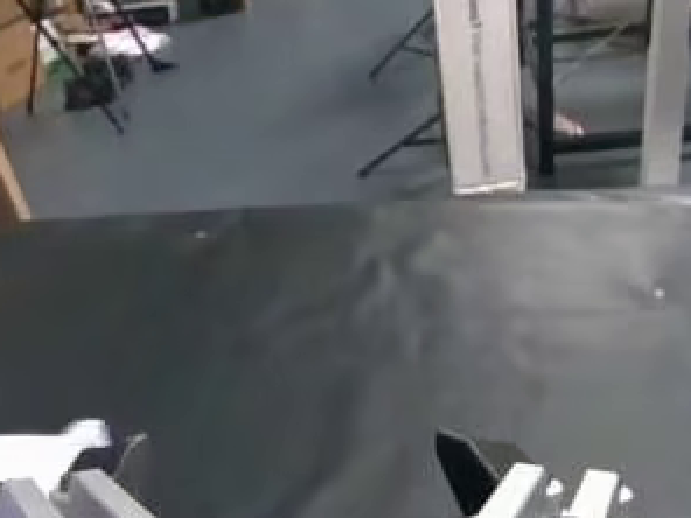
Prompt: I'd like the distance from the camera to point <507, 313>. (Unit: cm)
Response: Roughly 40.7 cm from the viewpoint.

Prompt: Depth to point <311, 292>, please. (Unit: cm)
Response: Its depth is about 44.8 cm.

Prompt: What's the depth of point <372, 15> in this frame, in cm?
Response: Roughly 427.3 cm from the viewpoint.

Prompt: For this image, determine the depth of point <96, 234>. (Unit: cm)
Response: Around 55.5 cm.

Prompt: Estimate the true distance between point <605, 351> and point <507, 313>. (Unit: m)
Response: Just about 0.053 m.

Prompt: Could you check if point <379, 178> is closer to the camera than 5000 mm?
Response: yes

